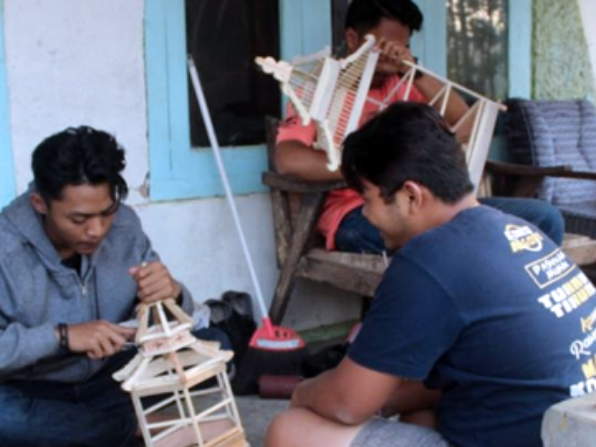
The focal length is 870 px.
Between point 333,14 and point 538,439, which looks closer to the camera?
point 538,439

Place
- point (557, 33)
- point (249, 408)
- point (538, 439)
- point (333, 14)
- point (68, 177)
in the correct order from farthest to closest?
point (557, 33)
point (333, 14)
point (249, 408)
point (68, 177)
point (538, 439)

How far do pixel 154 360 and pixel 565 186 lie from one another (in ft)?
8.77

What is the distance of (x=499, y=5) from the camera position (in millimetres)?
4313

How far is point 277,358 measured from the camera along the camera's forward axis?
3150mm

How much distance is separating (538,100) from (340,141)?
1.81 m

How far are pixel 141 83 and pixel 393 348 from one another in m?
1.83

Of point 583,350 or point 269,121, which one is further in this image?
point 269,121

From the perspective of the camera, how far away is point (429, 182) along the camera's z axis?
1.89m

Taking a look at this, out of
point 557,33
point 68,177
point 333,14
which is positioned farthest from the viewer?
point 557,33

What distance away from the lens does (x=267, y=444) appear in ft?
6.95

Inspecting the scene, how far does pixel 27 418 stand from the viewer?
7.79ft

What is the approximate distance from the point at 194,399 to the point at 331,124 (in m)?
1.09

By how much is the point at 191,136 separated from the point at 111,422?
4.30ft

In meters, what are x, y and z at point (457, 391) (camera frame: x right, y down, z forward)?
(0.35, 0.37, 1.92)

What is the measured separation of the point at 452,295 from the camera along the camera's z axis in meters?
1.74

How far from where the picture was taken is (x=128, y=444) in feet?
8.75

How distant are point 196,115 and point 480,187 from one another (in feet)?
4.49

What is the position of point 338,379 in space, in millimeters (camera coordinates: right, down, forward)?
(88, 338, 1880)

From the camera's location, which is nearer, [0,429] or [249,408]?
[0,429]

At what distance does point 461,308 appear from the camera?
1.75 meters

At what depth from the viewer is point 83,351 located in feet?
7.79

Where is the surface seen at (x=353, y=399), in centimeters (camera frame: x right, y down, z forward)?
(12, 38, 186)
